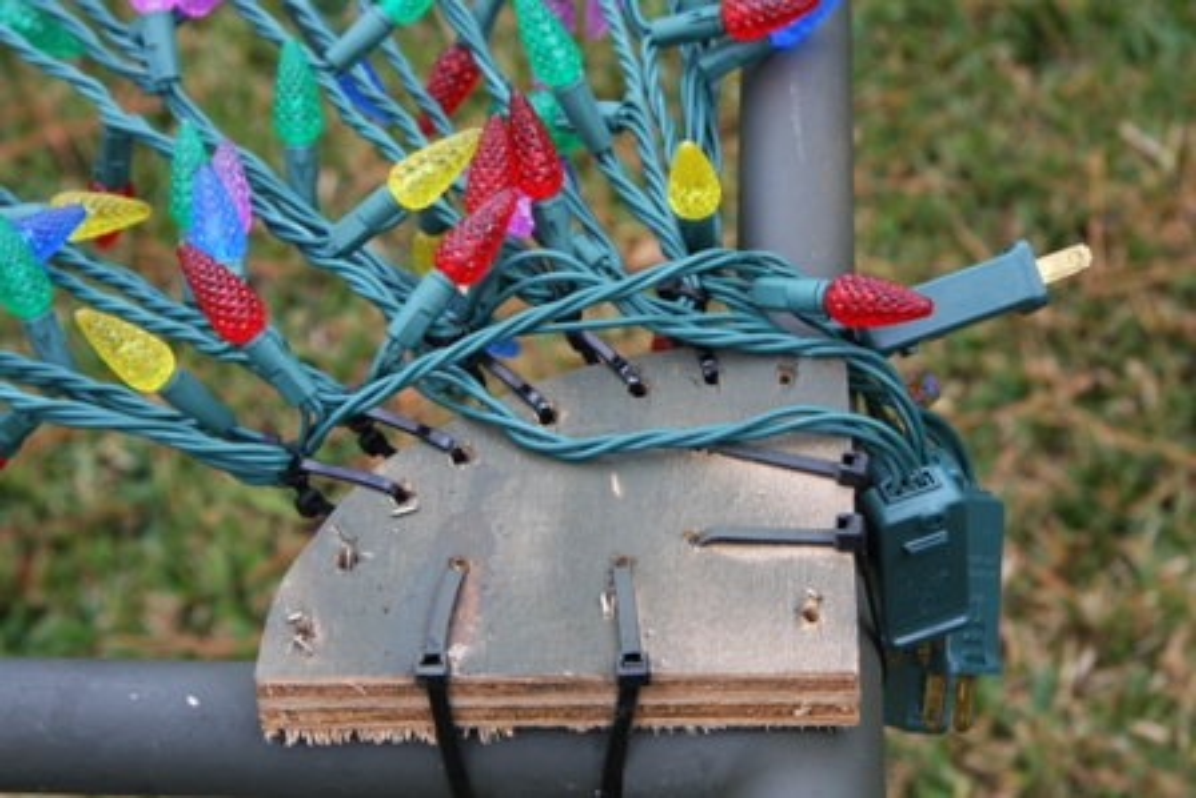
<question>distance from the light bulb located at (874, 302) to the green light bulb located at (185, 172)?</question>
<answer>18.0 cm</answer>
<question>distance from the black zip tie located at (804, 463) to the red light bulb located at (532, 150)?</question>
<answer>10.4 cm</answer>
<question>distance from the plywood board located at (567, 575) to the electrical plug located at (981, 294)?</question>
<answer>12.4 cm</answer>
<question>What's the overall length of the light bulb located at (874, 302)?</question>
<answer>2.6 cm</answer>
